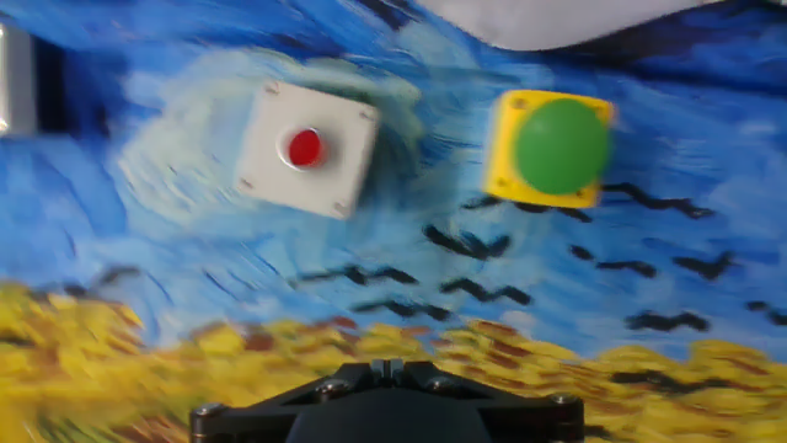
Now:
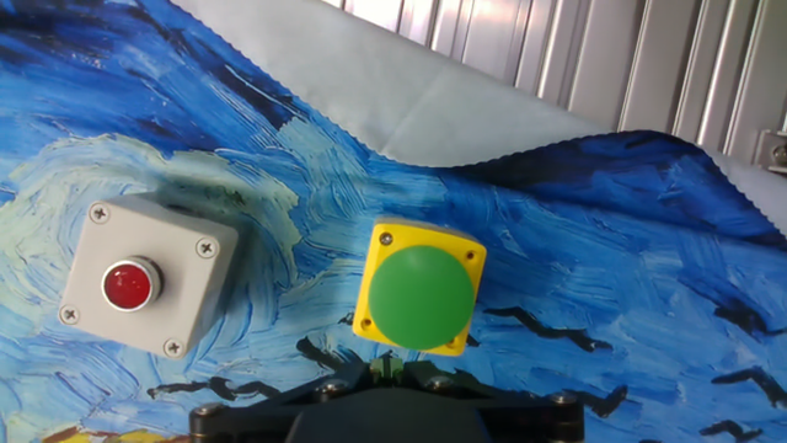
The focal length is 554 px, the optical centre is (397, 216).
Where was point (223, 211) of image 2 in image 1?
hidden
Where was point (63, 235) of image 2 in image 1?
[209, 143]
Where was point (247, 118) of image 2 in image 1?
[369, 24]
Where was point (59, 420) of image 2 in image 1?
[206, 315]
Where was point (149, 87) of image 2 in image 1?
[282, 3]
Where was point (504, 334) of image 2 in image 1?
[615, 208]
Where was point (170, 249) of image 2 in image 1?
[333, 117]
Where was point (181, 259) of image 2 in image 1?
[342, 126]
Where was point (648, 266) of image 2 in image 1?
[747, 135]
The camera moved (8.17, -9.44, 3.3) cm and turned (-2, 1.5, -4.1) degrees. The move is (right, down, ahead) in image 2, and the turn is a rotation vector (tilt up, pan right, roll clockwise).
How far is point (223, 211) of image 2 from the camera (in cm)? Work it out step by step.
Same point in image 1: hidden, so can't triangulate
Estimated depth ≈ 38.6 cm
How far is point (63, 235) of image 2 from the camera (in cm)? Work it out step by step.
Same point in image 1: (209, 143)
Lens distortion: small
Without the rotation = (209, 143) rotated by (2, -1.5, 4.1) degrees = (198, 108)
Shift in x = 198 − 63 = 135 px
Pixels from centre = 198 − 397 = -199 px
Depth = (focal length × move right − pixels from centre × move ahead) / shift = (554 × 8.17 − (-199) × 3.3) / 135 = (4526.18 − (-656.7)) / 135 = 5182.88 / 135 = 38.4 cm
